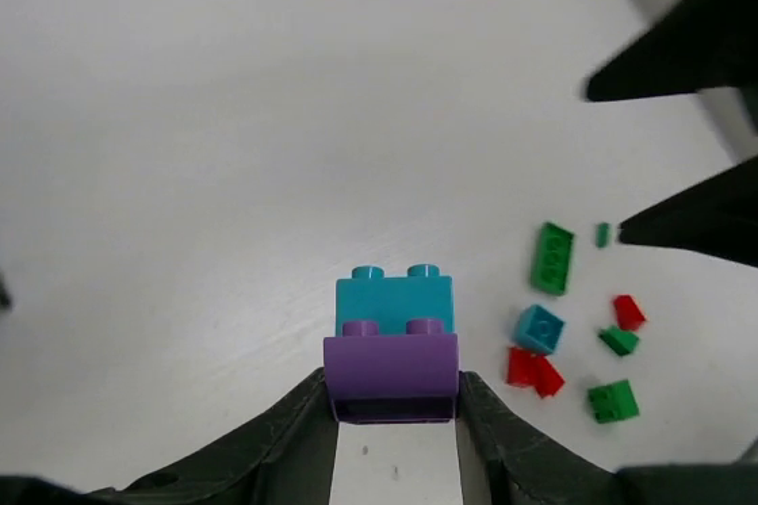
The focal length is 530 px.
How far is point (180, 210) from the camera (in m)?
0.377
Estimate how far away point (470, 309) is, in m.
0.441
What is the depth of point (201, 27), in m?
0.423
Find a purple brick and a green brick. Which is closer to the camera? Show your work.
Purple brick: at (382, 377), depth ≈ 12.6 cm
Green brick: at (551, 264), depth ≈ 47.3 cm
Comparison: 12.6 < 47.3
Closer to the camera: purple brick
